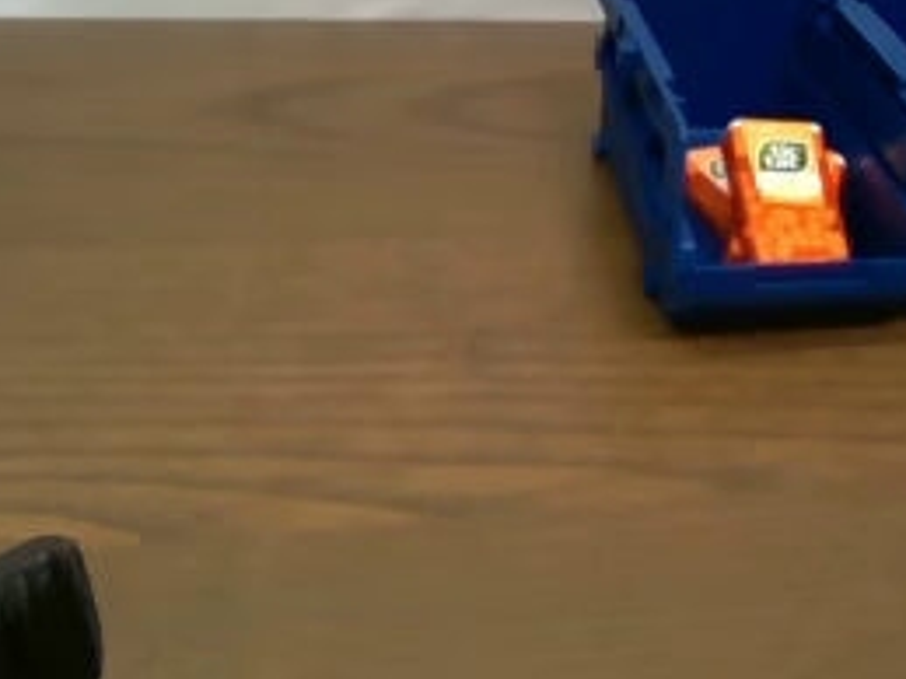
Q: Is the orange box @ x=788, y=183 small enough across to fit between gripper fingers set to 8 cm?
A. Yes
B. No
A: A
Q: Right or left? Which way must the orange box @ x=788, y=183 be moved for it to appear horizontally centred in the photo?
A. left
B. right
A: A
